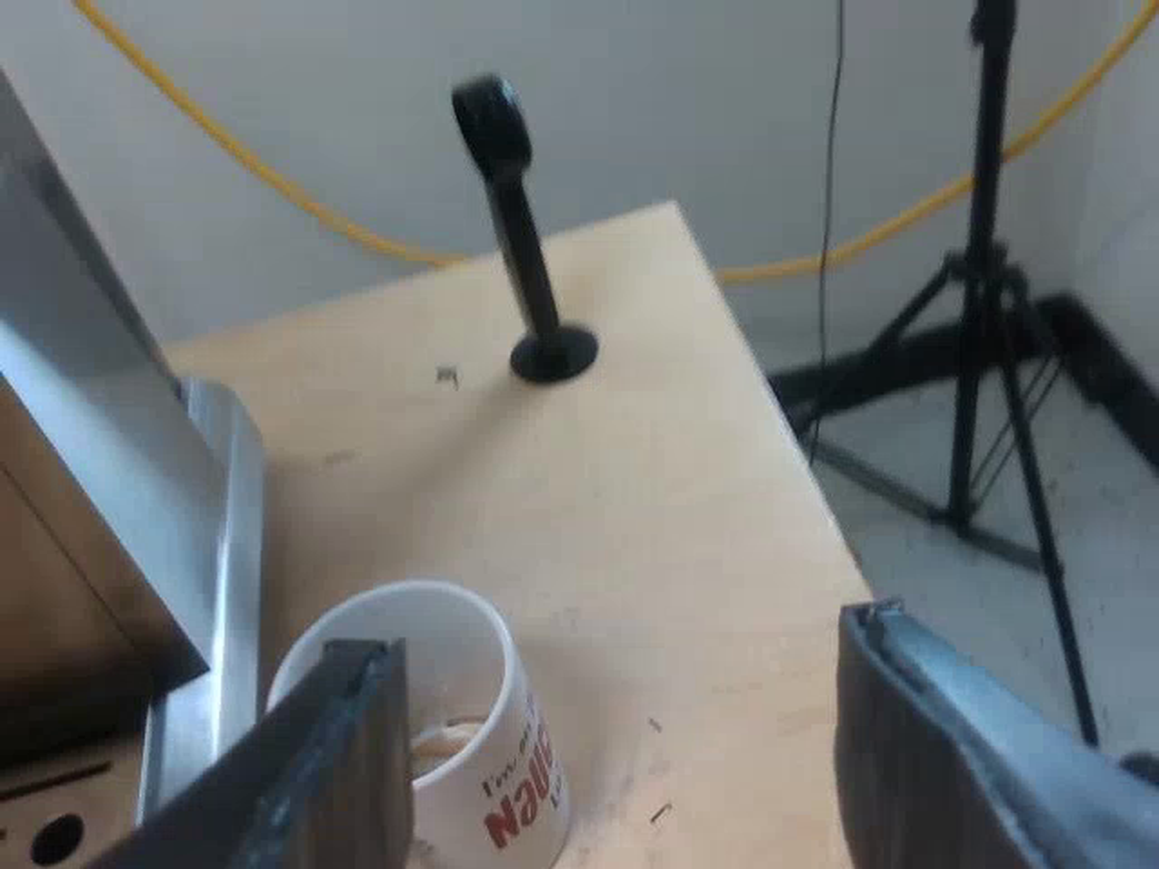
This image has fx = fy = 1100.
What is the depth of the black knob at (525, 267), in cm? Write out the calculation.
True span ≈ 16.2 cm
Edges: (465, 83), (562, 380)
Span in the image = √((562 - 465)² + (380 - 83)²) = 312 px
Depth = focal length · true span / span in the image = 1100 · 16.2 / 312 = 57.1 cm
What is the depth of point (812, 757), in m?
0.413
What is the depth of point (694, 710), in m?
0.436
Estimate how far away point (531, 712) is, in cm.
36.9
